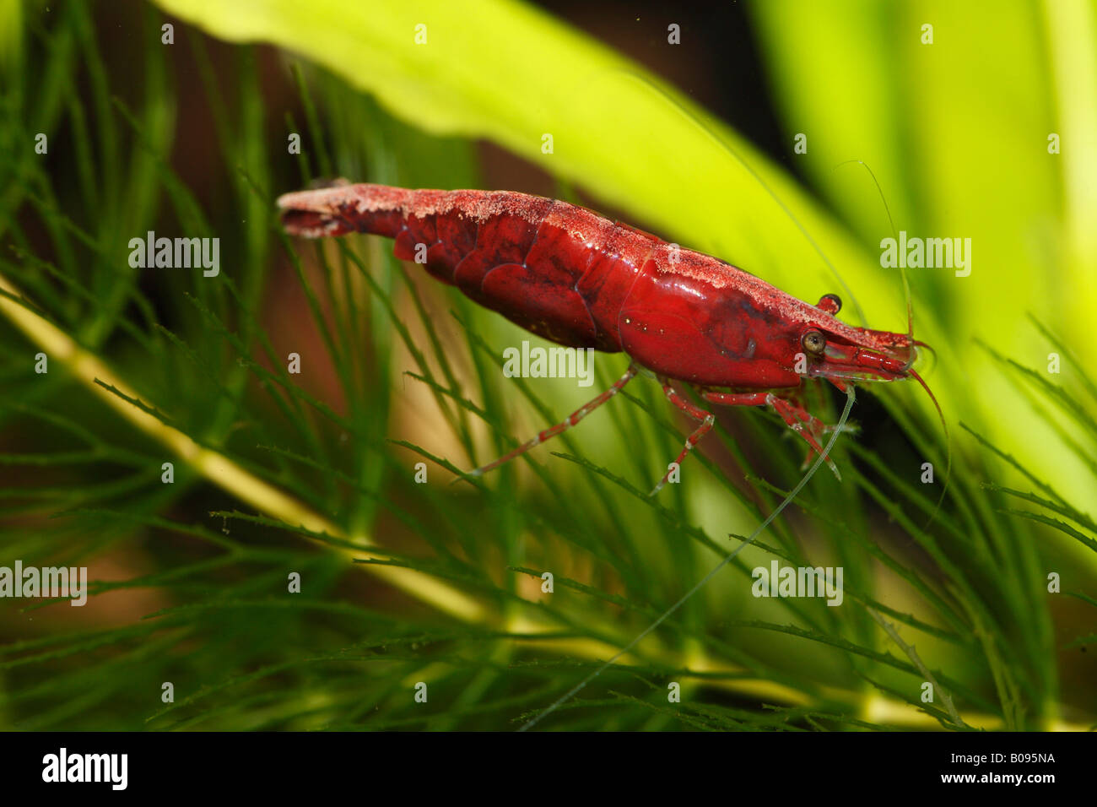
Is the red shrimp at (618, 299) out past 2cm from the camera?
yes
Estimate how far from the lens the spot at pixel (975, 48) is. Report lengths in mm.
36mm
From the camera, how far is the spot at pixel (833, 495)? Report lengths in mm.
31mm
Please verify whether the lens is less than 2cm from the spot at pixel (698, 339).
no
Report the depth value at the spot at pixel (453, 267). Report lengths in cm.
3.2cm
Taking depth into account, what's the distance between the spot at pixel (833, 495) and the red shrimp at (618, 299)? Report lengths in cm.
1.1cm
